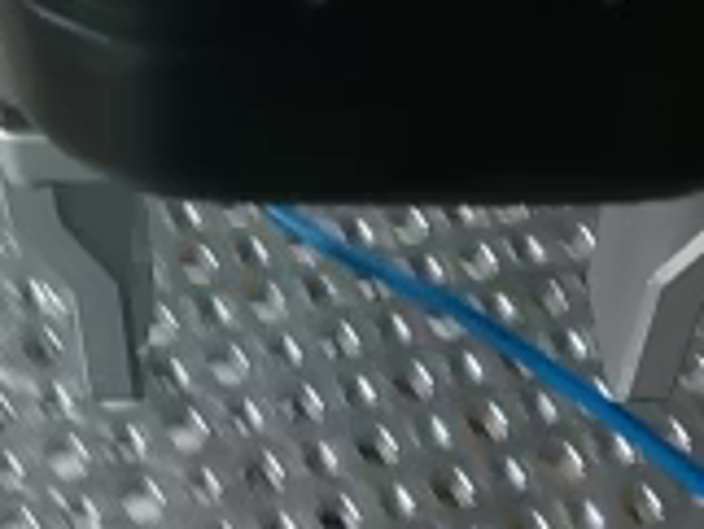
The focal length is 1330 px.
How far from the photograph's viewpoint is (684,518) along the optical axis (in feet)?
1.03

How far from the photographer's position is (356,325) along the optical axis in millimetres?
328

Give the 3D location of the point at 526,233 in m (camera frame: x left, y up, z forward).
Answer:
(-0.045, 0.008, 0.349)

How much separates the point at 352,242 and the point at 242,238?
1.10 inches

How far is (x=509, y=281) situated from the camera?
0.34 metres

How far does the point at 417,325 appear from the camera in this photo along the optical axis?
33.0cm

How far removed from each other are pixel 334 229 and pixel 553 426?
74mm

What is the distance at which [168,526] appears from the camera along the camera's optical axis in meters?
0.29

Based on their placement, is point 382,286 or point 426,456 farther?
point 382,286

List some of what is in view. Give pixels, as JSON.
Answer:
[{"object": "cable", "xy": [675, 469]}]

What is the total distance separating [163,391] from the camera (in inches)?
12.25

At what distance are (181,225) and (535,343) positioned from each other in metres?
0.09

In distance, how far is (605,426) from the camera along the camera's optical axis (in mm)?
323

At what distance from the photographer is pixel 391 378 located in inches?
12.65

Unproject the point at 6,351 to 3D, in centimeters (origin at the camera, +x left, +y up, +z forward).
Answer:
(8.2, -2.1, 31.0)

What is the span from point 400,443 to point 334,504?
0.073 ft

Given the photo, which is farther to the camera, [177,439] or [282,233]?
[282,233]
